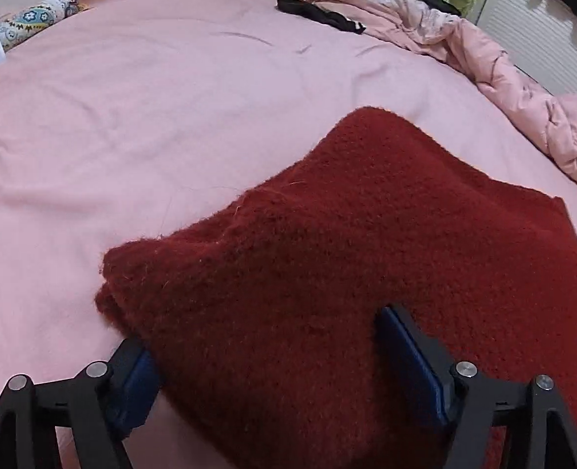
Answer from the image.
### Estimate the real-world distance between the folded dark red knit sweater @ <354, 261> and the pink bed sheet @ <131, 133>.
approximately 7.7 inches

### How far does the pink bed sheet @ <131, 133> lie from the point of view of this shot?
approximately 8.2 inches

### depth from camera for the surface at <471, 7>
approximately 33.3 inches

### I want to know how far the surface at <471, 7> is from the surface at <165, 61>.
approximately 52.3 inches

